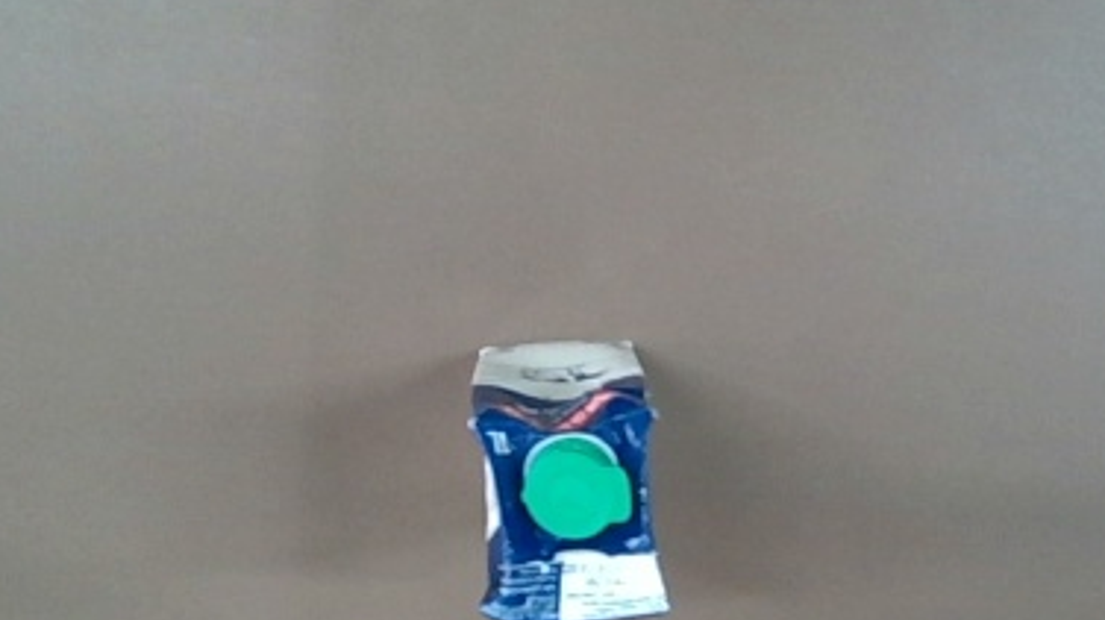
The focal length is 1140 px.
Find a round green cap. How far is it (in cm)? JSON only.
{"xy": [574, 489], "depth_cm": 37.8}
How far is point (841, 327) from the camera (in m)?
0.56
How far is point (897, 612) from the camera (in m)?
0.58
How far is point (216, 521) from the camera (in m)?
0.56
